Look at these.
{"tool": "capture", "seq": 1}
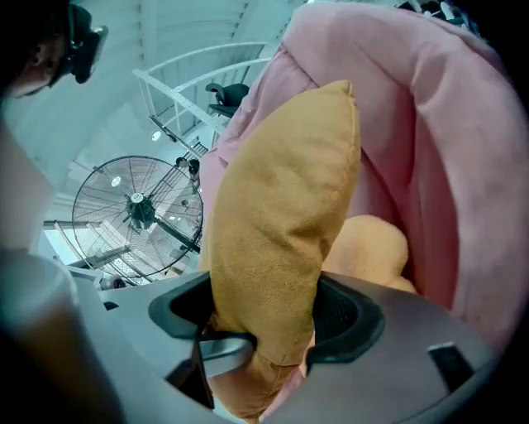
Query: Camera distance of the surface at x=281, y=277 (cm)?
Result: 6
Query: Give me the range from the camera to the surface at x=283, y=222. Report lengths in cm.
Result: 6
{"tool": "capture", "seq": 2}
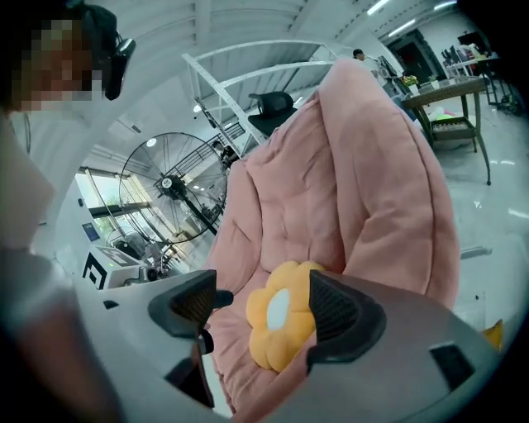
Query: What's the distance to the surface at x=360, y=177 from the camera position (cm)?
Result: 13
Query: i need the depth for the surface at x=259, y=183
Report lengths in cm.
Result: 49
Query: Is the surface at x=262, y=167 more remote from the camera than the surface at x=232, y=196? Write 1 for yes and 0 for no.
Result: 0
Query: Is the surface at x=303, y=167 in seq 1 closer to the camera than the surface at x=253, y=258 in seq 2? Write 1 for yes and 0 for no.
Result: 1
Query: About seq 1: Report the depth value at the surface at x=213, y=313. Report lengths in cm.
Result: 7
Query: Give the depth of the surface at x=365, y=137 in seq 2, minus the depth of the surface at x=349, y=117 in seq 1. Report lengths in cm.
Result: 5
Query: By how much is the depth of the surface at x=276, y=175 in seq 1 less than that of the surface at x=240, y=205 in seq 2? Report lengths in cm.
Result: 46
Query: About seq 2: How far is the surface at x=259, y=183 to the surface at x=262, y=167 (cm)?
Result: 8
